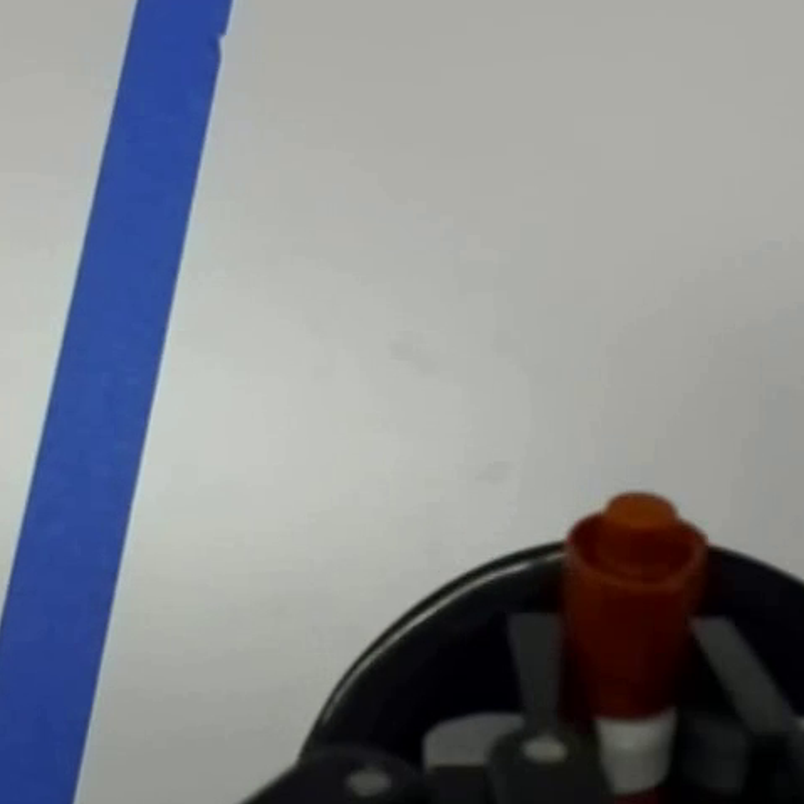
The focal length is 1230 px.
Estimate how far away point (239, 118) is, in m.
0.30
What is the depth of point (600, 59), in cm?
30.3
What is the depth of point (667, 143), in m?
0.30
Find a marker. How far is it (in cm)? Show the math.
Pixel: (633, 618)
Edges: (562, 646), (681, 669)
Size in the image = √((681 - 562)² + (669 - 646)²) = 121 px
Actual size ≈ 1.5 cm
Depth = focal length · actual size / size in the image = 1230 · 1.5 / 121 = 15.2 cm
